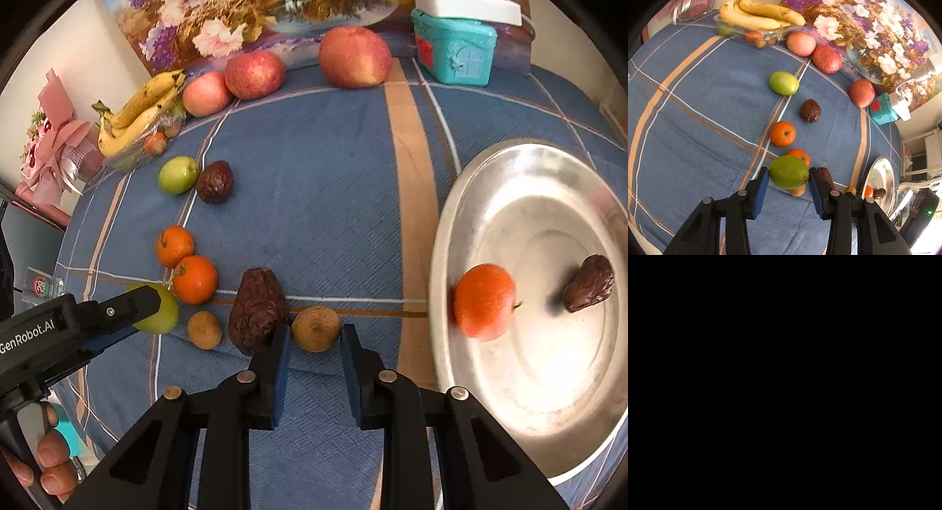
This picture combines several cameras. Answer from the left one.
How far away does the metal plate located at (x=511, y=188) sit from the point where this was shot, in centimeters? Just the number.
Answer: 11.5
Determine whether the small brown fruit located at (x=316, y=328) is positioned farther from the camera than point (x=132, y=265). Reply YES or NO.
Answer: NO
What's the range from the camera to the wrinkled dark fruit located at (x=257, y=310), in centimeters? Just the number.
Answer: 12.6
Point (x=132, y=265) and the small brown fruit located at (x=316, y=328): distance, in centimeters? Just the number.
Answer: 23.1
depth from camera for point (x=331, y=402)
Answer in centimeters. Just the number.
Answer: 12.3
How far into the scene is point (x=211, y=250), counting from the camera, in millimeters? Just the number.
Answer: 180
